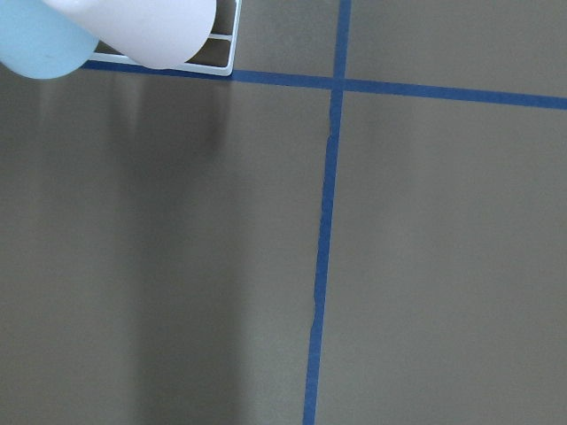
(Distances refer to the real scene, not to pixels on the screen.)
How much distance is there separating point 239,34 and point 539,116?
261 mm

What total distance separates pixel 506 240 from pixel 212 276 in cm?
24.7

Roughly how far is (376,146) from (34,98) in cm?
29.0

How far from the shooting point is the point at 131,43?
226 millimetres

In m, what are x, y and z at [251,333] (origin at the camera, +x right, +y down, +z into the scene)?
(-0.028, 0.101, 0.340)

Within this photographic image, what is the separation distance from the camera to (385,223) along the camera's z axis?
34.1 centimetres

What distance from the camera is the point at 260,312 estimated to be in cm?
34.0

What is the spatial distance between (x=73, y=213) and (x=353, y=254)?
0.775 feet

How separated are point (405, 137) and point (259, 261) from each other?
0.160m

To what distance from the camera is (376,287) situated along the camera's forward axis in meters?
0.341

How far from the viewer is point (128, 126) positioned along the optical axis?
342 mm

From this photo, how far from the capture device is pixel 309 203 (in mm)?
341

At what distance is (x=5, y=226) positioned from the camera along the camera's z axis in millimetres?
341

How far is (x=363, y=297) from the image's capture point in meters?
0.340

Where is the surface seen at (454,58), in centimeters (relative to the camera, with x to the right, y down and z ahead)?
(14.3, -12.8, 34.3)

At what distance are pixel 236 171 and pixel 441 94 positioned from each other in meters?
0.183

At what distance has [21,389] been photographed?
0.339 meters

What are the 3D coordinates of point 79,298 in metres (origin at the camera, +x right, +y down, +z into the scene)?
(-0.170, 0.073, 0.340)
